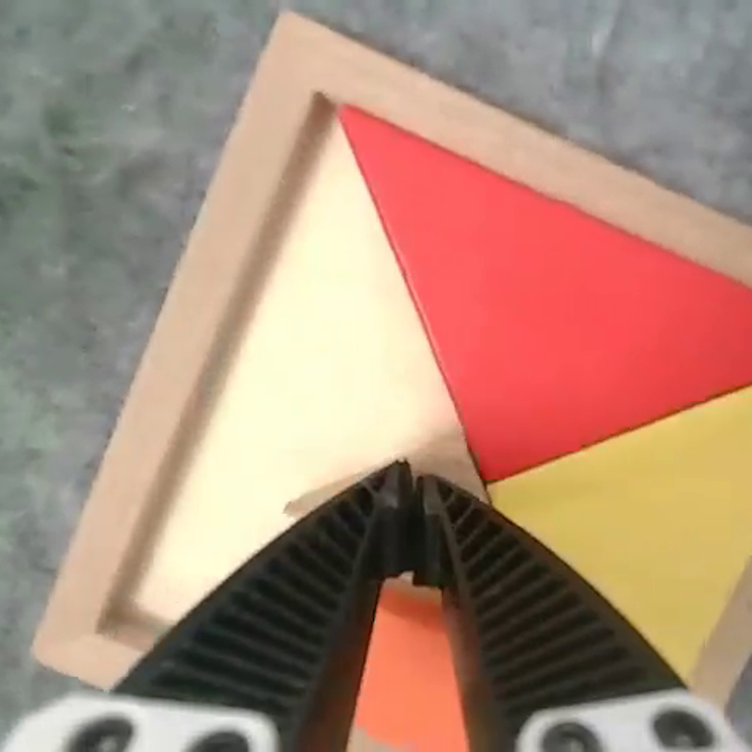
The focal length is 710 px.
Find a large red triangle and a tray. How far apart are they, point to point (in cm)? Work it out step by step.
Large red triangle: at (564, 300), depth: about 12.2 cm
Tray: at (221, 267), depth: about 12.0 cm
Difference across the image: about 5.8 cm
Depth difference = 12.2 - 12.0 = 0.2 cm
Total distance = sqrt(difference across the image^2 + depth difference^2) = sqrt(5.8^2 + 0.2^2) = 5.8 cm
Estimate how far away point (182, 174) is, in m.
0.127
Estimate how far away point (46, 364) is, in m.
0.131
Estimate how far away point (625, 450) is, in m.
0.125
